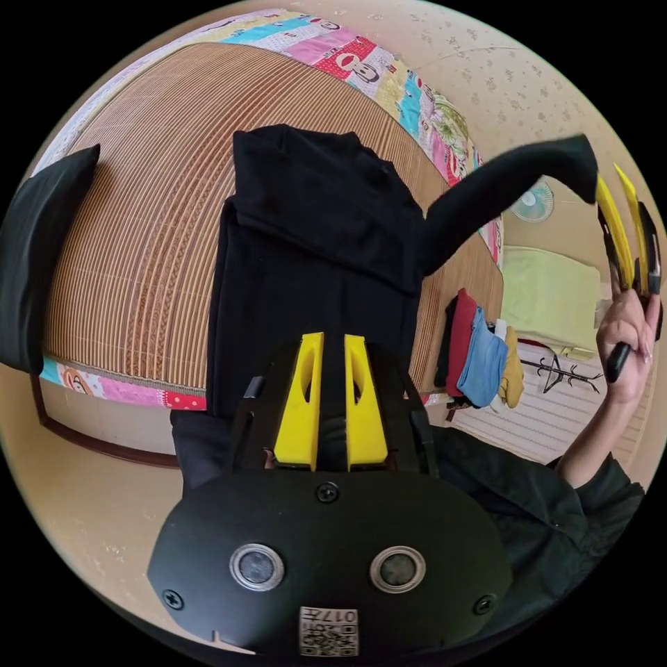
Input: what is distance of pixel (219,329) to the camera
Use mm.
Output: 261 millimeters.
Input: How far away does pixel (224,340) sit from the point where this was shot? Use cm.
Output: 26.8 centimeters.
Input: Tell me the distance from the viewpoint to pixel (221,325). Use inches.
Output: 10.3 inches.
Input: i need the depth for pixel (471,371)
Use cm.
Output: 57.2 centimeters.
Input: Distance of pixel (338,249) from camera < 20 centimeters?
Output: Nope.
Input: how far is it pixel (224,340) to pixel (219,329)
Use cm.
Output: 1.8 centimeters.
